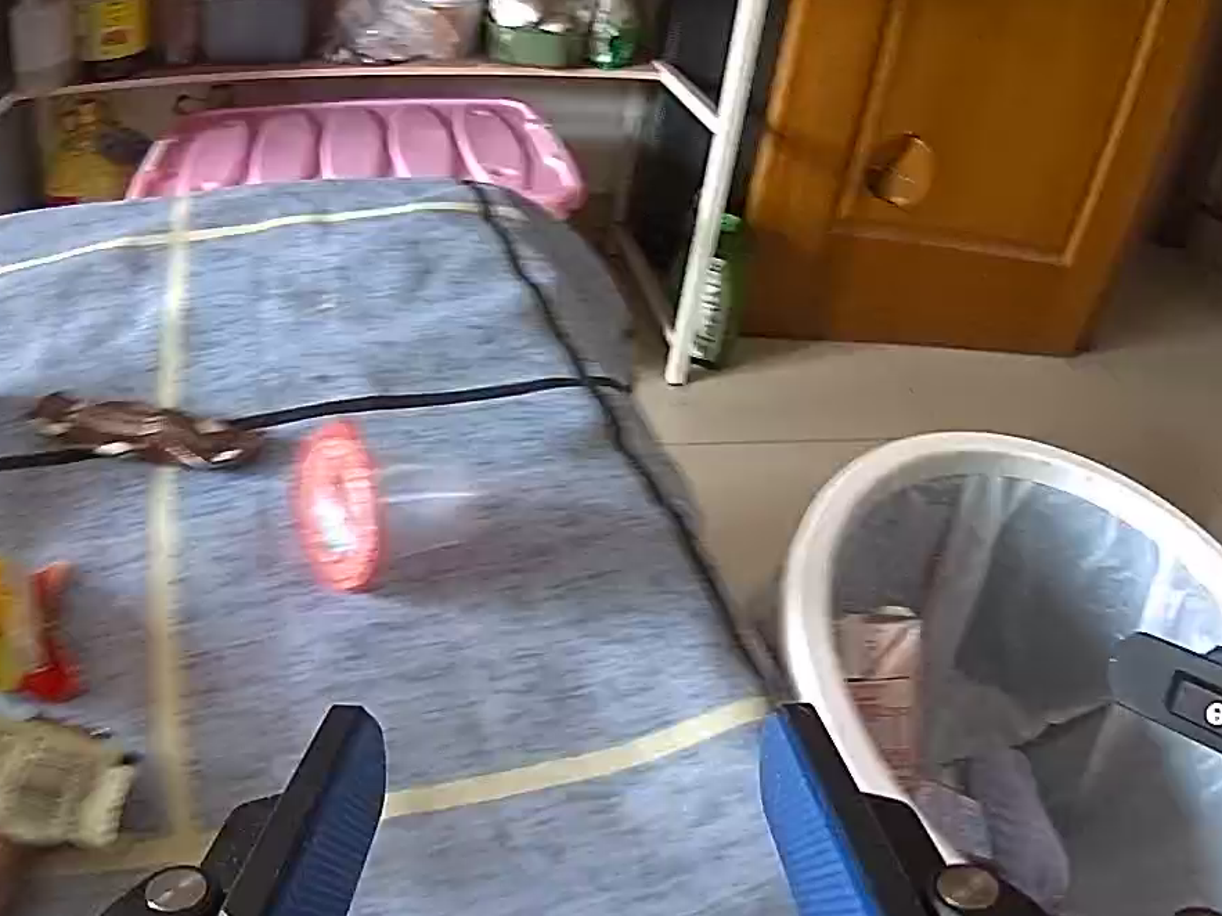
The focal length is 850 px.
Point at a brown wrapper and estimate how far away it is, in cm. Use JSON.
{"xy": [147, 429], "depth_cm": 27.0}
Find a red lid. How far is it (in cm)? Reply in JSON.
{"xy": [348, 509], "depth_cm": 22.6}
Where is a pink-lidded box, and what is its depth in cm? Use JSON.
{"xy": [368, 157], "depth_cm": 95.9}
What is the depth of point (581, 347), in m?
0.352
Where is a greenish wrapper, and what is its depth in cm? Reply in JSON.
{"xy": [15, 772], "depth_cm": 15.9}
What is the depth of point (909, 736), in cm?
27.0
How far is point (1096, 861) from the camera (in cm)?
31.1
